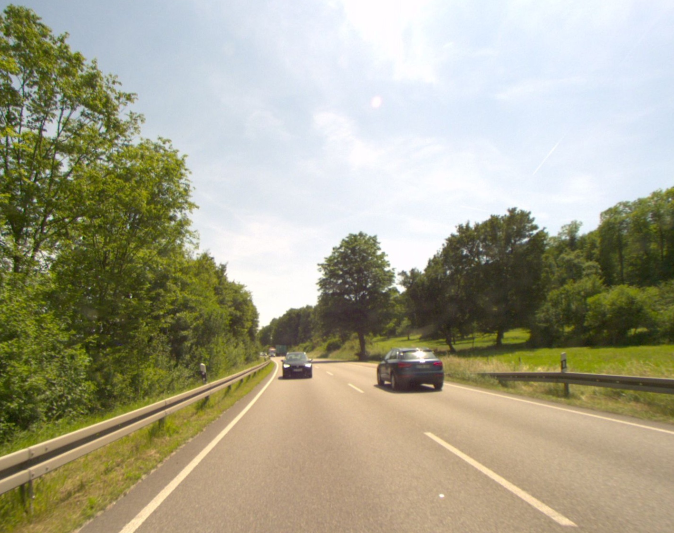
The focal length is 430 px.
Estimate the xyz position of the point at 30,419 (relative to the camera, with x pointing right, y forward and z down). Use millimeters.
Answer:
(-6155, 7828, 2981)

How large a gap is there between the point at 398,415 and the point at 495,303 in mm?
50453

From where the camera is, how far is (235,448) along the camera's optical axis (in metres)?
7.13

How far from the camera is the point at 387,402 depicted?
41.9 feet

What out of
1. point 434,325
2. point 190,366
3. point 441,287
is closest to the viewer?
point 190,366

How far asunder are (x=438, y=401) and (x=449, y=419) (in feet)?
11.4

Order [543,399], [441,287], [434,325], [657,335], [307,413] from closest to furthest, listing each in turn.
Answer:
1. [307,413]
2. [543,399]
3. [657,335]
4. [441,287]
5. [434,325]

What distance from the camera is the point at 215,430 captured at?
887cm

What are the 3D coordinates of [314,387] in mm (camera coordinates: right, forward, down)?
(-1017, 18997, 5446)

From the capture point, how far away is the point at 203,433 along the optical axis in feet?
27.5

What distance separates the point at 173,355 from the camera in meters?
21.4

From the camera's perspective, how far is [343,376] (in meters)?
25.5

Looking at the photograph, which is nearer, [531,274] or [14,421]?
[14,421]

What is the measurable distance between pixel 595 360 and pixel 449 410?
92.8 ft

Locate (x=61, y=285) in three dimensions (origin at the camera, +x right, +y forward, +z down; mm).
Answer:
(-7631, 11579, 483)

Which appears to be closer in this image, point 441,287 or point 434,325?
point 441,287

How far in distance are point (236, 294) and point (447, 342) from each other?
4905 cm

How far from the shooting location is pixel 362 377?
23866 mm

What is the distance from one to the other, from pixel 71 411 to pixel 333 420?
678cm

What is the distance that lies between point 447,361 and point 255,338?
51.3m

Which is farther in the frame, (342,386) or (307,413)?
(342,386)

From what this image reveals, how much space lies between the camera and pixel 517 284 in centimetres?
5601

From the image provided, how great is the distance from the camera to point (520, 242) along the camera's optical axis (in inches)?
2342
